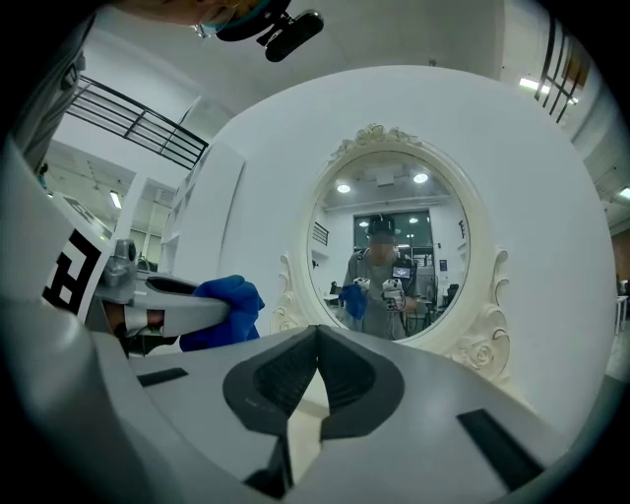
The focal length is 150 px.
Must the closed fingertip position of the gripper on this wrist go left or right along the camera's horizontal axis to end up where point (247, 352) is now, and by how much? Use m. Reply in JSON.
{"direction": "left", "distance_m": 0.030}

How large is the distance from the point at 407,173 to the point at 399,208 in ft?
0.357

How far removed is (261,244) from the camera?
1.967 feet

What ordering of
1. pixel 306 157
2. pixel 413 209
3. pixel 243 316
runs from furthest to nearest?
pixel 306 157 > pixel 413 209 > pixel 243 316

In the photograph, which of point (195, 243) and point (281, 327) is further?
point (195, 243)

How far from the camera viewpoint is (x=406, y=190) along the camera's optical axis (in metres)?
0.353

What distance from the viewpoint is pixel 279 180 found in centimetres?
62.4

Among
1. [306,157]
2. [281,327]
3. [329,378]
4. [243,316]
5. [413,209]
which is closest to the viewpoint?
[329,378]

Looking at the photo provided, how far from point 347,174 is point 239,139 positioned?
1342mm

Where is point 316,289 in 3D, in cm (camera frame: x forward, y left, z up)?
(42.2, 0.5, -10.9)

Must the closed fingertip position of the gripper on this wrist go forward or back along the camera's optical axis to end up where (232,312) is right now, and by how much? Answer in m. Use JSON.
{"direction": "forward", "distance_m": 0.033}

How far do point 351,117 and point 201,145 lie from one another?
3643 mm

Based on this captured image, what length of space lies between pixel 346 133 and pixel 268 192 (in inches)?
16.56

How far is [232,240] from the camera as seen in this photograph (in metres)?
0.728

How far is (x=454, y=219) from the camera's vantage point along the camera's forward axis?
266 mm

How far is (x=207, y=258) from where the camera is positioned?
2.425ft

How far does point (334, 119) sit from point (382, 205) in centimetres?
50.5

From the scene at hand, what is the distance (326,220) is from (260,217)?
342 mm

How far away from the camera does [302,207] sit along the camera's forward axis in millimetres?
505

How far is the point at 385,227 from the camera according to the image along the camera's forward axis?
371 millimetres

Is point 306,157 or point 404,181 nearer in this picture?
point 404,181

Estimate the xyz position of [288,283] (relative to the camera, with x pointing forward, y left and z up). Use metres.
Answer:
(0.459, 0.093, -0.098)

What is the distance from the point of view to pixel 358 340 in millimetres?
81

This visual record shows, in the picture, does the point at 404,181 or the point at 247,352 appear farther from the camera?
the point at 404,181

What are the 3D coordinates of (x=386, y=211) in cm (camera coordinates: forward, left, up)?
(37.7, -18.6, 11.2)

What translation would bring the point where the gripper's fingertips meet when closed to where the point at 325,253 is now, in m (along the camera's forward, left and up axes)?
(0.334, -0.028, 0.049)

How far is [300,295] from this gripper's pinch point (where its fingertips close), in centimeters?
33.1
